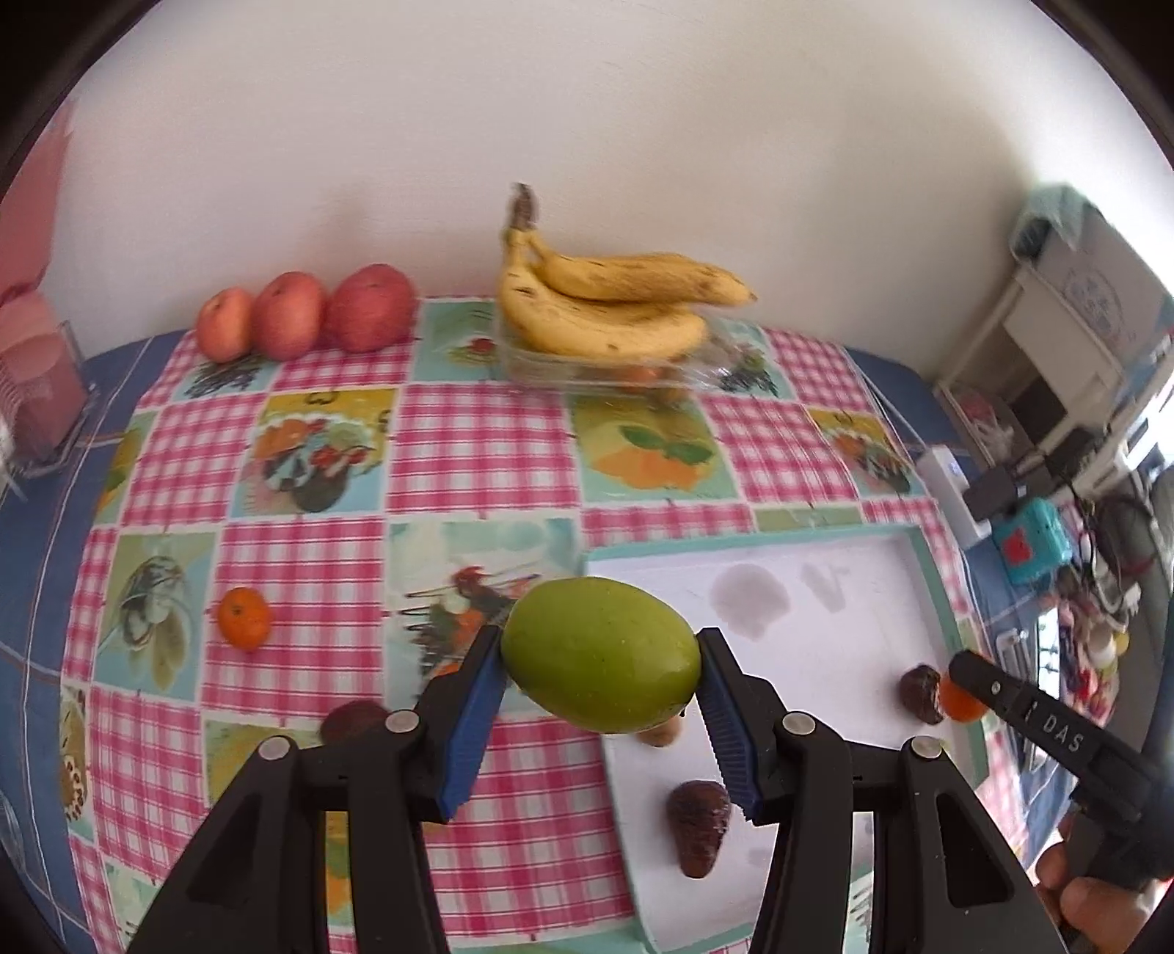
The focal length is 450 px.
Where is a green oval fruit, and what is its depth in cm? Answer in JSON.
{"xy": [596, 650], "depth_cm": 9.3}
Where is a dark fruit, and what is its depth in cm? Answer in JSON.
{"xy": [698, 806], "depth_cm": 18.1}
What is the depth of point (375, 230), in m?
0.316
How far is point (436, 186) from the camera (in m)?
0.298
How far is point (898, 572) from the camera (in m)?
0.316
